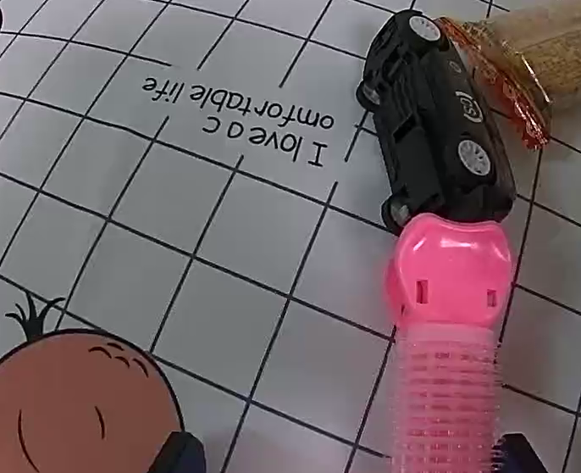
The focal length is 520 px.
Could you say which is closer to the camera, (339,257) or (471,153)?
(471,153)

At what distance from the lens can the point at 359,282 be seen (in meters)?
0.139

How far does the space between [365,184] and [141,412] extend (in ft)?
0.292

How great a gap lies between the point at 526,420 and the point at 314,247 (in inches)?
2.96

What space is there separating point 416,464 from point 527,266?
71 mm

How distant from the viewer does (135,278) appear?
140mm

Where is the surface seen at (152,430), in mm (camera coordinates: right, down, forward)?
(-36, 48, 123)

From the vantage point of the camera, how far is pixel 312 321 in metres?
0.135

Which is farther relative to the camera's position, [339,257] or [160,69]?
[160,69]

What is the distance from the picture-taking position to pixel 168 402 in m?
0.126

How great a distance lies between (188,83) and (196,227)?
0.177 ft

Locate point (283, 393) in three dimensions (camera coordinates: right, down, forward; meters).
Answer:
(-0.002, 0.039, 0.127)

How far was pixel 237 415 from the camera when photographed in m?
0.125

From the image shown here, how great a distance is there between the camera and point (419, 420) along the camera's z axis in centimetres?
10.5

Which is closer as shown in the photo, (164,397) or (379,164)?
(164,397)

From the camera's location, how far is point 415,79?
13.5 cm

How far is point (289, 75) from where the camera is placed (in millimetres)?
168

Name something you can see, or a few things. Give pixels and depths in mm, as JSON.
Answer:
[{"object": "tabletop", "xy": [92, 201], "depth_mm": 150}, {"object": "pink hair roller", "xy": [440, 472], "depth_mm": 99}, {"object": "black toy car", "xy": [434, 124], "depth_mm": 126}]
